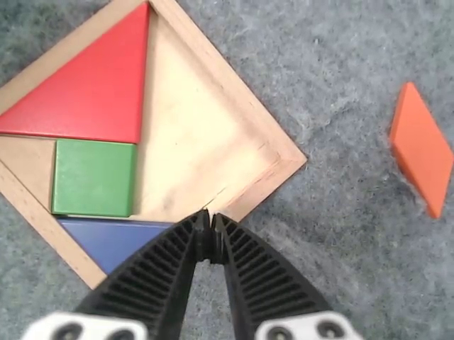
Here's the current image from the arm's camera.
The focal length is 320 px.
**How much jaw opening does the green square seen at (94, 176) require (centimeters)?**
Roughly 3.8 cm.

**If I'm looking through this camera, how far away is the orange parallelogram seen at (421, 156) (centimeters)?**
Roughly 17.5 cm from the viewpoint.

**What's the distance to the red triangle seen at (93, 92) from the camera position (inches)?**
That's 6.2 in.

